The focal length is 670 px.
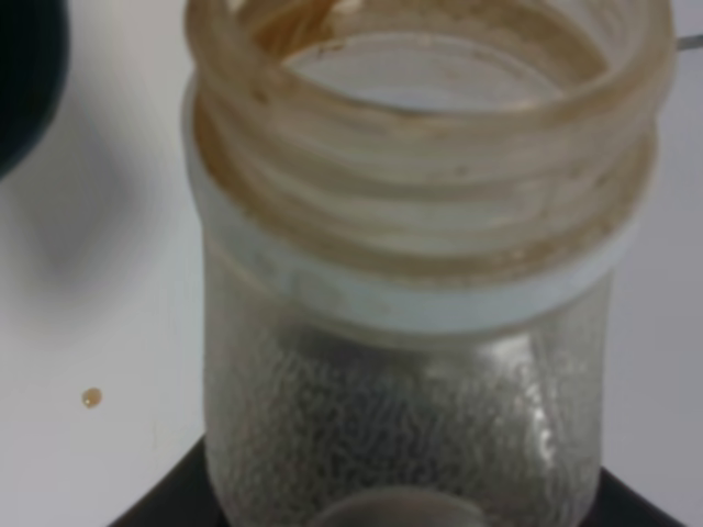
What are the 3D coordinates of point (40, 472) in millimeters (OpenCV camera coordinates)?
(-86, 57, 186)

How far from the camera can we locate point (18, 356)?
0.18 metres

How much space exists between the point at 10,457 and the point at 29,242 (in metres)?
0.06

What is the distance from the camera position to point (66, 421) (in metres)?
0.19

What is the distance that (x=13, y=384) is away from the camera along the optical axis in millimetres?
180

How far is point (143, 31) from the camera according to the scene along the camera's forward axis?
21.5 centimetres

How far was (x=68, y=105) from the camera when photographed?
19.4 centimetres

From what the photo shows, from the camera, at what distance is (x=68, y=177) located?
0.19m

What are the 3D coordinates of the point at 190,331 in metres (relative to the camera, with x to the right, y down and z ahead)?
(-0.056, 0.023, 0.230)

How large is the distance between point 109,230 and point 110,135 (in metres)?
0.03

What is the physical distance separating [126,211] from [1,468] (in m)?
0.08

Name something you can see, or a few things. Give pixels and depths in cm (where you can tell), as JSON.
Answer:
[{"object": "small brown drop", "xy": [91, 399], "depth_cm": 19.9}, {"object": "clear bottle", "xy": [423, 276]}]

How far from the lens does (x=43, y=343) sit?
0.19 meters

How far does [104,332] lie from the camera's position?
0.20m

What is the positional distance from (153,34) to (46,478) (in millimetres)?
138
